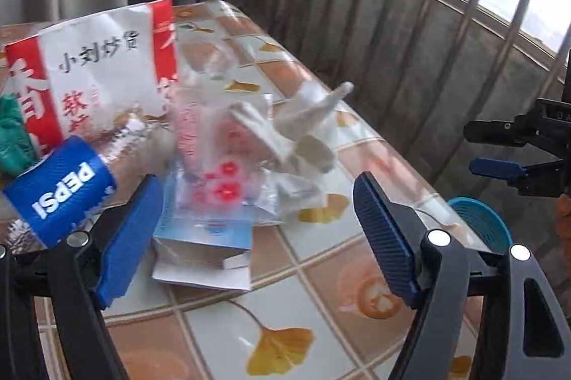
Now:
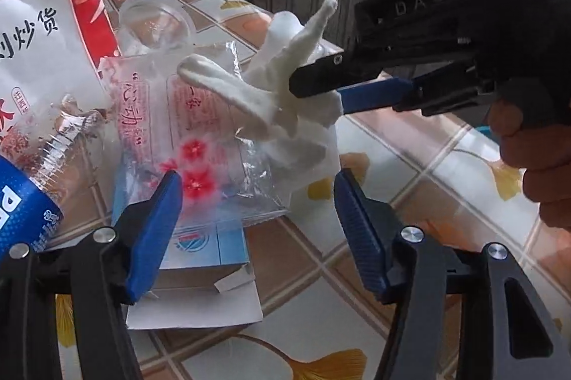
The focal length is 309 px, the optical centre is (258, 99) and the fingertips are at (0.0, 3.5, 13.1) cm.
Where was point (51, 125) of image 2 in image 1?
[114, 121]
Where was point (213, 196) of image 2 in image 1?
[236, 201]
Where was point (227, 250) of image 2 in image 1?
[239, 239]
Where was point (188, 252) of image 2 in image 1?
[211, 234]
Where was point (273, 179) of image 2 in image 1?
[278, 200]
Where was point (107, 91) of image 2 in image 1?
[161, 103]
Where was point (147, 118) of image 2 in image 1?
[198, 137]
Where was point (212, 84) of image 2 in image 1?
[251, 126]
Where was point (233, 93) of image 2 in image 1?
[264, 135]
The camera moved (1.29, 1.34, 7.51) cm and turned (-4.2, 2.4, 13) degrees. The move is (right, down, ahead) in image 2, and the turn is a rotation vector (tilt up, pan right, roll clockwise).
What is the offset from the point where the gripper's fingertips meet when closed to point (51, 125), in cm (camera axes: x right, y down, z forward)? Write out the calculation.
In image 1: (114, 121)
Lens distortion: too large to triangulate
Estimated depth ≈ 20.3 cm
Right of the camera ≈ -16.4 cm
Down from the camera ≈ 2.0 cm
Offset = (right, down, depth) - fingertips = (-16.4, 2.0, 20.3) - (0.0, 3.5, 13.1) = (-16.4, -1.5, 7.2) cm
Would the fingertips close on that exact spot? no
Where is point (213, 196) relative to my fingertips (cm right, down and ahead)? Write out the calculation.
In image 1: (236, 201)
Lens distortion: too large to triangulate
Estimated depth ≈ 14.2 cm
Right of the camera ≈ -2.2 cm
Down from the camera ≈ 4.6 cm
Offset = (right, down, depth) - fingertips = (-2.2, 4.6, 14.2) - (0.0, 3.5, 13.1) = (-2.2, 1.1, 1.1) cm
Would the fingertips close on that exact spot? maybe
